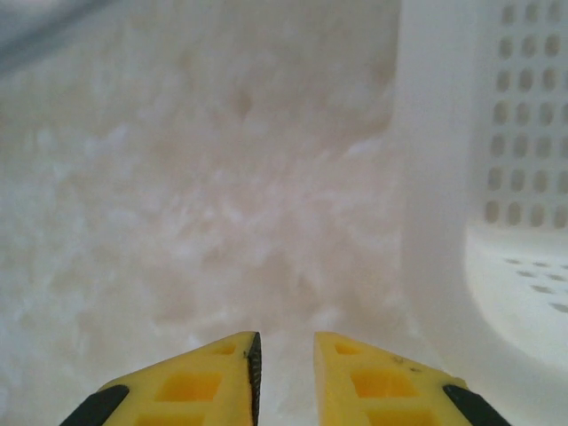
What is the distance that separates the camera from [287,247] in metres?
0.196

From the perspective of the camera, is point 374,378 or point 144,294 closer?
point 374,378

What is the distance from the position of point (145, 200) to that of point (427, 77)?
0.176 m

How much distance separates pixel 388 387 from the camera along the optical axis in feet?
0.233

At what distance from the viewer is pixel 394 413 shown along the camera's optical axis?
2.26 inches

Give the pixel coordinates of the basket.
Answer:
[435, 195]

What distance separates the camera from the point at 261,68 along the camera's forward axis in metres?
0.201

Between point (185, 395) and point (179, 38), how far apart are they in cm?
20.9

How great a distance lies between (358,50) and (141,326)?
20.6 centimetres

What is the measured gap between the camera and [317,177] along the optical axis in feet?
0.631

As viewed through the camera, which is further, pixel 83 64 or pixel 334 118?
pixel 83 64

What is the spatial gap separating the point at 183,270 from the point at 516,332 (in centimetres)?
17.3

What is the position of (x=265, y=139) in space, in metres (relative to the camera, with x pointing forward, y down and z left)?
(0.200, -0.044, 0.010)

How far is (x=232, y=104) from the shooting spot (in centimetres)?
20.5

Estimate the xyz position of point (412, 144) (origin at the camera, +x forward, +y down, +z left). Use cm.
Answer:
(18.0, -3.8, -6.6)

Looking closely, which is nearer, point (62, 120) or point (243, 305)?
point (243, 305)

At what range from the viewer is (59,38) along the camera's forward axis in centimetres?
23.5

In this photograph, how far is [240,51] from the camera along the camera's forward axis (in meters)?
0.205
